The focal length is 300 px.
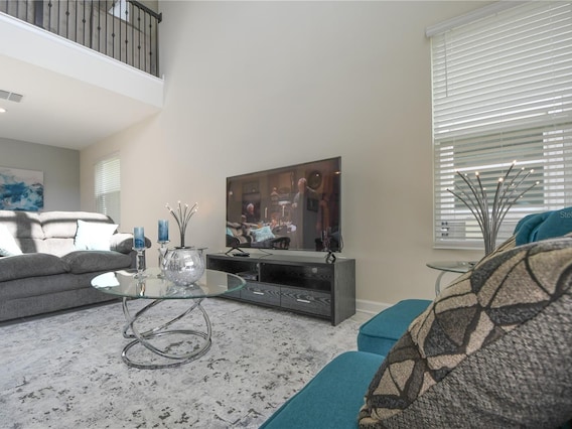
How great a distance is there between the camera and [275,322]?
2407 mm

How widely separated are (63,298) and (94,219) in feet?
4.24

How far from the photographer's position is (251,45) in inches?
138

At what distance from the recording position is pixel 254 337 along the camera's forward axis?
2.08 meters

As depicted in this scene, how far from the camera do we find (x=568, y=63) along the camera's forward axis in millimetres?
1988

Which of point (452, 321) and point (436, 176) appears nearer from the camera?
point (452, 321)

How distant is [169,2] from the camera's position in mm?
4673

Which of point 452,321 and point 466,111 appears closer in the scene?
point 452,321

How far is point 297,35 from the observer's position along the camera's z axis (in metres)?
3.13

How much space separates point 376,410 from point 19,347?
239cm

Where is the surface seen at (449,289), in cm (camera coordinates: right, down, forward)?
(23, 11, 44)

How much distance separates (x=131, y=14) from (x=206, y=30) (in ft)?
6.06

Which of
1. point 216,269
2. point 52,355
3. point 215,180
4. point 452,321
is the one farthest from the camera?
point 215,180

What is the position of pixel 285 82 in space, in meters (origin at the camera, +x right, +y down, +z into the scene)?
(-0.01, -1.41, 3.21)

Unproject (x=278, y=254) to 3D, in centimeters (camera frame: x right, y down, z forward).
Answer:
(-8, 42, 318)

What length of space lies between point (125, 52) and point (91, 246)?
10.7 feet

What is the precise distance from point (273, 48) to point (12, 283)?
10.8ft

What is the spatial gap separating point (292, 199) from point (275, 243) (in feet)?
1.50

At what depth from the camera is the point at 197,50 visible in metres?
4.12

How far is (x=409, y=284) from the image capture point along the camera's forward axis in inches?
97.4

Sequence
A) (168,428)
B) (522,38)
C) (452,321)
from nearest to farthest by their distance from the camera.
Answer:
(452,321)
(168,428)
(522,38)

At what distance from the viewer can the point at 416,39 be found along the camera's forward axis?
249 centimetres

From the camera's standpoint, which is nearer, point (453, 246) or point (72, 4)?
point (453, 246)
